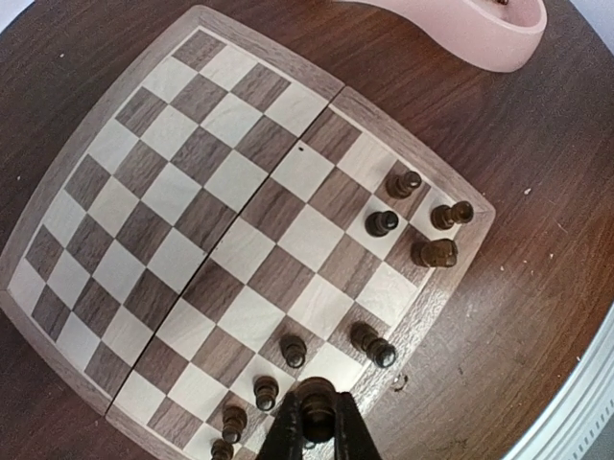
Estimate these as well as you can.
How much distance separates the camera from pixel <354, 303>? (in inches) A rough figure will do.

8 inches.

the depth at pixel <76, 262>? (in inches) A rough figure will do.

7 inches.

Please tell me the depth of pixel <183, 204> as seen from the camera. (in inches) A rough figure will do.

7 inches.

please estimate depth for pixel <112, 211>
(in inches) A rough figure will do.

7 inches.

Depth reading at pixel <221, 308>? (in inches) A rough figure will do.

7 inches.

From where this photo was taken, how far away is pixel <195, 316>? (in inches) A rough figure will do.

7 inches.

